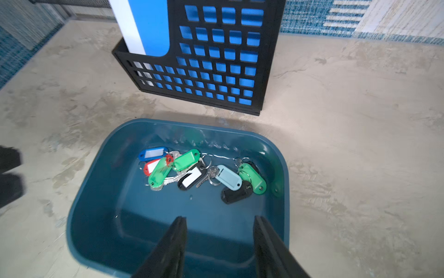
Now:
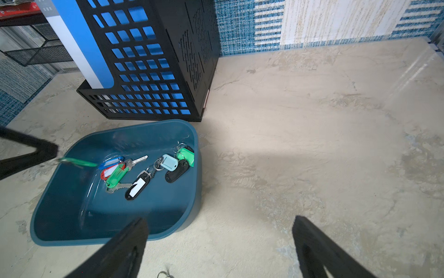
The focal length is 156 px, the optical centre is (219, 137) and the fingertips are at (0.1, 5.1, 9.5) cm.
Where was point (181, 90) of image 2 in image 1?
[256, 77]
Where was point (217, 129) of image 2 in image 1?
[281, 129]
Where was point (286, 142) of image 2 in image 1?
[368, 162]
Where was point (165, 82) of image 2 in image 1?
[240, 64]
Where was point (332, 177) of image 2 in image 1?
[429, 217]
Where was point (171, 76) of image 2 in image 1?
[253, 58]
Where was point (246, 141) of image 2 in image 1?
[318, 152]
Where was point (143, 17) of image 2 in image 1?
out of view
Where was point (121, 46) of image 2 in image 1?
[201, 4]
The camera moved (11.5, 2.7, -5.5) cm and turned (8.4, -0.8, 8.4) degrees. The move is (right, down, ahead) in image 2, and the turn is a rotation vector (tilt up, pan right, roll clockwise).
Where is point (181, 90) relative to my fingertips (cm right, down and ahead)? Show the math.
In image 1: (256, 77)
Lens distortion: small
With the camera's turn undone = (256, 77) rotated by (-8.4, 0.8, -8.4) degrees = (249, 97)
Shift in x = 249 − 181 = 68 px
Pixels from centre = 249 − 219 = 30 px
Depth = (focal length × move right − pixels from centre × move ahead) ÷ shift = (156 × 11.5 − 30 × (-5.5)) ÷ 68 = (1794 − (-165)) ÷ 68 = 1959 ÷ 68 = 28.8 cm
Right of the camera ≈ -7.0 cm
Down from the camera ≈ -8.1 cm
From the fingertips = (right, down, depth) − fingertips = (-7.0, -8.1, 28.8) − (0.1, 5.1, 9.5) = (-7.1, -13.2, 19.3) cm
Between the fingers? no
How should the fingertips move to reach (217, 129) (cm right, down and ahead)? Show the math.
In image 1: (281, 129)
Lens distortion: small
With the camera's turn undone = (281, 129) rotated by (-8.4, 0.8, -8.4) degrees = (283, 143)
Shift in x = 283 − 217 = 66 px
Pixels from centre = 283 − 219 = 64 px
Depth = (focal length × move right − pixels from centre × move ahead) ÷ shift = (156 × 11.5 − 64 × (-5.5)) ÷ 66 = (1794 − (-352)) ÷ 66 = 2146 ÷ 66 = 32.5 cm
Right of the camera = (x − centre x) × depth ÷ focal length = (217 − 219) × 32.5 ÷ 156 = -0.4 cm
Down from the camera = (y − centre y) × depth ÷ focal length = (129 − 137) × 32.5 ÷ 156 = -1.7 cm
From the fingertips = (right, down, depth) − fingertips = (-0.4, -1.7, 32.5) − (0.1, 5.1, 9.5) = (-0.5, -6.8, 23.0) cm
Between the fingers? no
